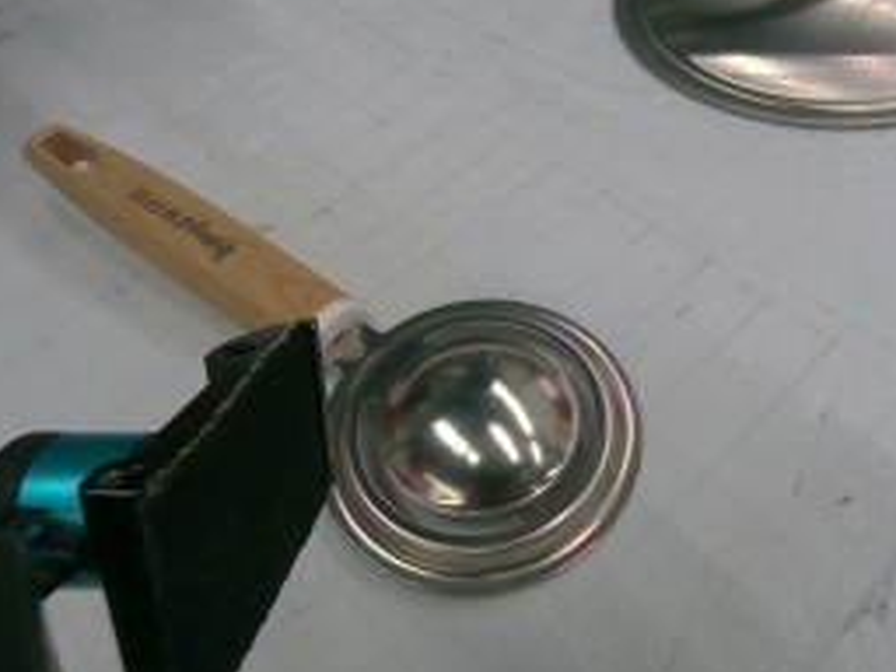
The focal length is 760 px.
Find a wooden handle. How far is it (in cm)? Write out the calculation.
Location: (166, 222)
Edges: (158, 265), (201, 201)
Apparent size = √((201 - 158)² + (265 - 201)²) = 77 px
Physical size ≈ 2.0 cm
Depth = focal length × physical size / apparent size = 760 × 2.0 / 77 = 19.7 cm
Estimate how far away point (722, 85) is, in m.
0.234
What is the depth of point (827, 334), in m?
0.179
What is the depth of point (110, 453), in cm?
7.1
